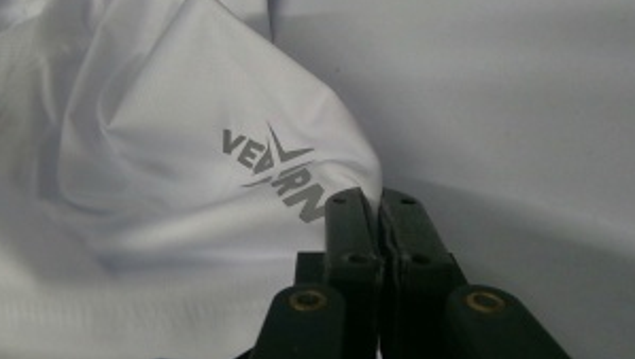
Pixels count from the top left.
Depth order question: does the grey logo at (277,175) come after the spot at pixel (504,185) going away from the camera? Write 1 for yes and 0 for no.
1

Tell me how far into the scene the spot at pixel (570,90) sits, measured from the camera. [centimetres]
Maybe 10.9 centimetres.

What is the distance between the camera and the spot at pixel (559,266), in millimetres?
Maybe 97 millimetres.

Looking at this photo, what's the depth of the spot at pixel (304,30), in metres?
0.169 metres, roughly.

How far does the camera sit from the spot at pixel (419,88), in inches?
I'd say 5.2 inches.

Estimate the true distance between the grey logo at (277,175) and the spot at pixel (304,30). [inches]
About 2.3 inches, straight-line.

